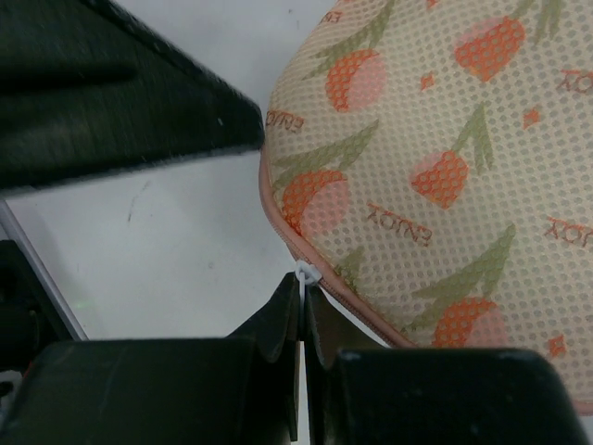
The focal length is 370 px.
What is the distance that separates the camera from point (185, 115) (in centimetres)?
9.1

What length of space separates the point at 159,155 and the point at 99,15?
3.3cm

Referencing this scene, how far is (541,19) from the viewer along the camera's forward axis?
0.121 meters

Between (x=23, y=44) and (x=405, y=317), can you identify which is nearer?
(x=23, y=44)

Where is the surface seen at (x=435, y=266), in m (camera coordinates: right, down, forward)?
(0.042, 0.012, 0.117)

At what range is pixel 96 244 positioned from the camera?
335 mm

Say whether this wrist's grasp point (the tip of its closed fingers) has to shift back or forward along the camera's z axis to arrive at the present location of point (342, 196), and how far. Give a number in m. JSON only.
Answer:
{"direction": "back", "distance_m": 0.022}

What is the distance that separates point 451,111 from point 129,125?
0.103 meters

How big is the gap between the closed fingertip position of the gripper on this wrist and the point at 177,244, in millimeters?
173

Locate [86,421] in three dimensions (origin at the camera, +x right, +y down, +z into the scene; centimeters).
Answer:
(-1.8, 1.6, 3.0)

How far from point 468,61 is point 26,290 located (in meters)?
0.427

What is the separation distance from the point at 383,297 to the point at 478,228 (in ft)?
0.124

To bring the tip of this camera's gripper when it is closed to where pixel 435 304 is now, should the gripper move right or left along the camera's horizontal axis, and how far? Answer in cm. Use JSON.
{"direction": "right", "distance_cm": 4.3}

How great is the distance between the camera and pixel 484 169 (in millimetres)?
120

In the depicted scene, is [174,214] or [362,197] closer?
[362,197]

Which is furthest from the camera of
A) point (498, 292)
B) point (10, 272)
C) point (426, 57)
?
point (10, 272)

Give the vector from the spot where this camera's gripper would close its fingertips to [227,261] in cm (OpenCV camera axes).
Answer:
(-5.5, 0.7, 11.9)

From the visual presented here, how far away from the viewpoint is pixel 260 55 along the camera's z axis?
10.44 inches

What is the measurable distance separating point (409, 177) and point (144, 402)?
0.111 meters

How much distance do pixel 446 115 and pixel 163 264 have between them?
0.246 meters

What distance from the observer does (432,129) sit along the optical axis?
0.417 feet

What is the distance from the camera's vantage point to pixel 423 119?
0.422ft

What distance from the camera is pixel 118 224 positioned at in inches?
12.72

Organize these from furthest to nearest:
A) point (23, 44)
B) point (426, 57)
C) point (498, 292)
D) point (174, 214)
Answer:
point (174, 214), point (426, 57), point (498, 292), point (23, 44)

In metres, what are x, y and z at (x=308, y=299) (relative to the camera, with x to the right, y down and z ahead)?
(0.001, 0.022, 0.111)

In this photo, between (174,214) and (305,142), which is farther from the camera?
(174,214)

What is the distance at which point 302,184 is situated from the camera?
13.1 cm
